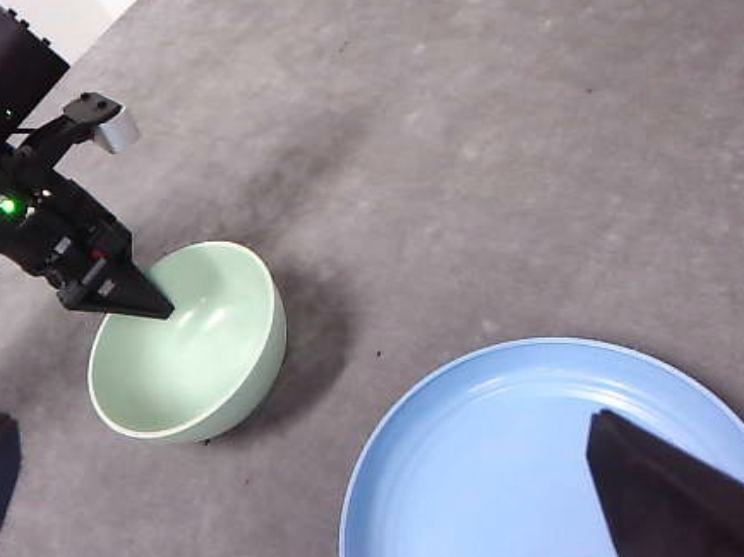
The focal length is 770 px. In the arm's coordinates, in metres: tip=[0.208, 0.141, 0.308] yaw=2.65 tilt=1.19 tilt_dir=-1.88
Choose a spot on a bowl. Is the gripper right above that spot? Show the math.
Bowl: pixel (203, 357)
Going straight down, the gripper lands: below the image
Error right in the image ~ -0.191 m
Error up in the image ~ 0.249 m
Image right, in the arm's axes = (cos(yaw), sin(yaw)) = (cos(2.65), sin(2.65)) = (-0.882, 0.472)
Image up, in the arm's axes = (-sin(yaw), cos(yaw)) = (-0.472, -0.882)
Move = error right * image right + error up * image up = -0.191 * (-0.882, 0.472) + 0.249 * (-0.472, -0.882) = (0.051, -0.310) m
New position = tip + move = (0.208, 0.141) + (0.051, -0.310) = (0.259, -0.169) m
Distance to move = sqrt(0.051**2 + (-0.310)**2) = 0.314 m
Lined up (within 0.02 m)? 0.314 >= 0.02, so no
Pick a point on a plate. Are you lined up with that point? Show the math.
Plate: pixel (513, 528)
Going straight down, the gripper lands: below the image
Error right in the image ~ -0.012 m
Error up in the image ~ 0.106 m
Image right, in the arm's axes = (cos(yaw), sin(yaw)) = (cos(2.65), sin(2.65)) = (-0.882, 0.472)
Image up, in the arm's axes = (-sin(yaw), cos(yaw)) = (-0.472, -0.882)
Move = error right * image right + error up * image up = -0.012 * (-0.882, 0.472) + 0.106 * (-0.472, -0.882) = (-0.039, -0.099) m
New position = tip + move = (0.208, 0.141) + (-0.039, -0.099) = (0.169, 0.042) m
Distance to move = sqrt((-0.039)**2 + (-0.099)**2) = 0.106 m
Lined up (within 0.02 m)? 0.106 >= 0.02, so no
